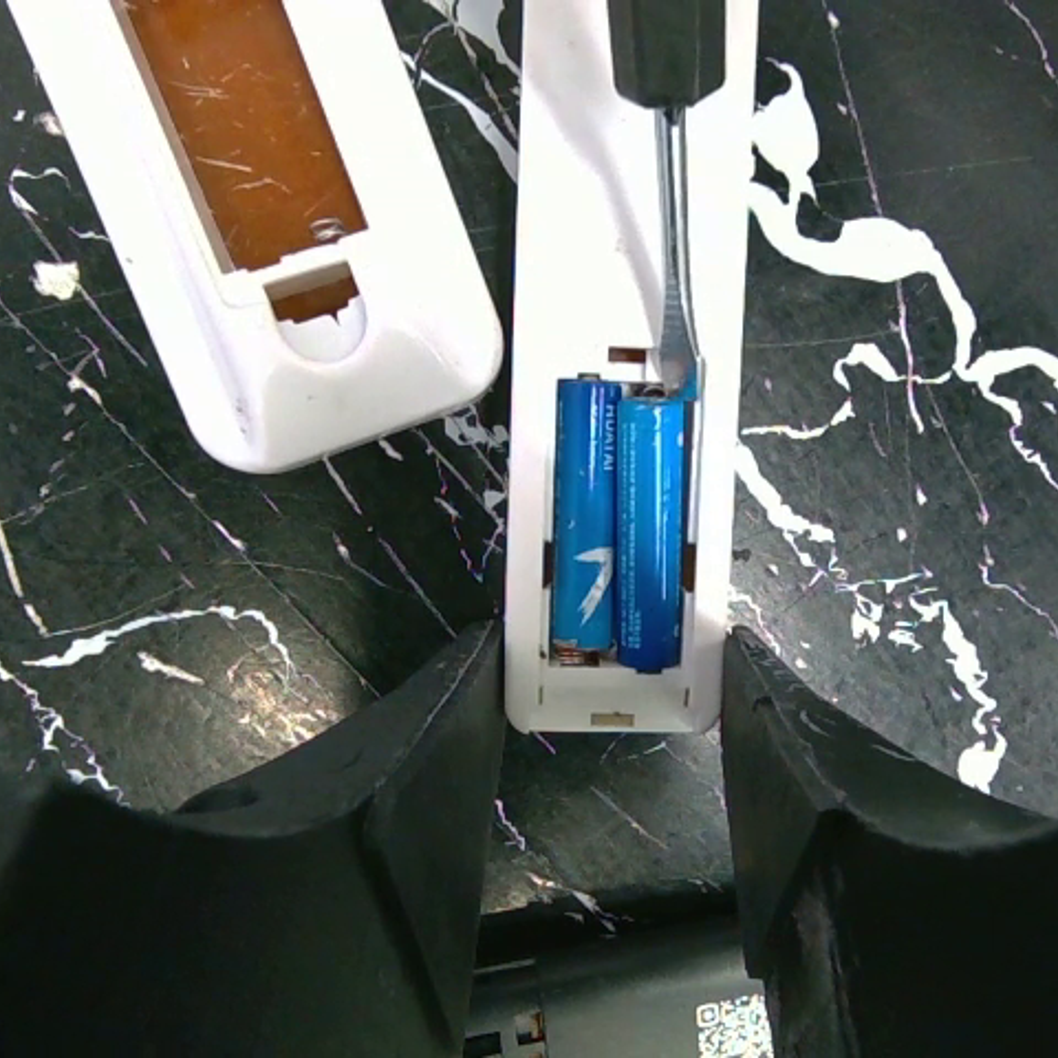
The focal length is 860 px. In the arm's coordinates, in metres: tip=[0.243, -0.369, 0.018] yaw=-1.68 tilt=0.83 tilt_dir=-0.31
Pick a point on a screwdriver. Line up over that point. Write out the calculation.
Screwdriver: at (668, 42)
Spot straight below the gripper: (609, 648)
Error right in the image ≈ -0.005 m (measured parallel to the ground, though from here the point appears right of the landing spot)
Error up in the image ≈ 0.078 m
Image right, in the arm's axes = (cos(yaw), sin(yaw)) = (cos(-1.68), sin(-1.68)) = (-0.109, -0.994)
Image up, in the arm's axes = (-sin(yaw), cos(yaw)) = (0.994, -0.109)
Move = error right × image right + error up × image up = -0.005 × (-0.109, -0.994) + 0.078 × (0.994, -0.109) = (0.078, -0.004) m
Goal = tip + move = (0.243, -0.369) + (0.078, -0.004) = (0.321, -0.373) m
Distance to move = √(0.078² + (-0.004)²) = 0.078 m
Already lined up (within 0.02 m)? 0.078 ≥ 0.02, so no
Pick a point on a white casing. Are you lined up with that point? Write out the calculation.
White casing: at (272, 397)
Spot straight below the gripper: (609, 648)
Error right in the image ≈ -0.053 m
Error up in the image ≈ 0.040 m
Image right, in the arm's axes = (cos(yaw), sin(yaw)) = (cos(-1.68), sin(-1.68)) = (-0.109, -0.994)
Image up, in the arm's axes = (-sin(yaw), cos(yaw)) = (0.994, -0.109)
Move = error right × image right + error up × image up = -0.053 × (-0.109, -0.994) + 0.040 × (0.994, -0.109) = (0.046, 0.048) m
Goal = tip + move = (0.243, -0.369) + (0.046, 0.048) = (0.289, -0.321) m
Distance to move = √(0.046² + 0.048²) = 0.066 m
Lined up (within 0.02 m)? 0.066 ≥ 0.02, so no
